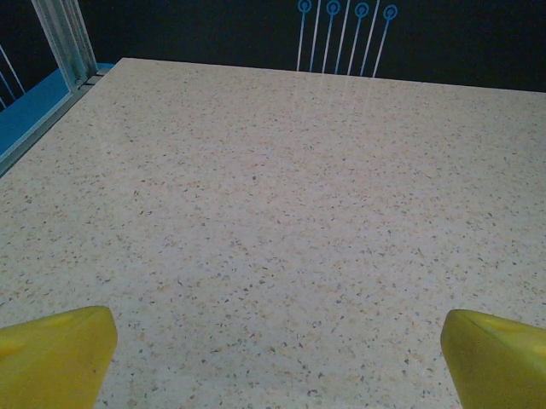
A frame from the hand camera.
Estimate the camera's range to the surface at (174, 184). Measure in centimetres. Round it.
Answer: 29 centimetres
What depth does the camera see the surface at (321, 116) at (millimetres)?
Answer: 393 millimetres
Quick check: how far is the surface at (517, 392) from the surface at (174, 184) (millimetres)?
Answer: 271 millimetres
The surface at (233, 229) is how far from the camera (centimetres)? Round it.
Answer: 26 centimetres
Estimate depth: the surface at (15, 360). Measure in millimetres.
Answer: 63 millimetres
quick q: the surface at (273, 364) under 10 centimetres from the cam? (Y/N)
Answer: N
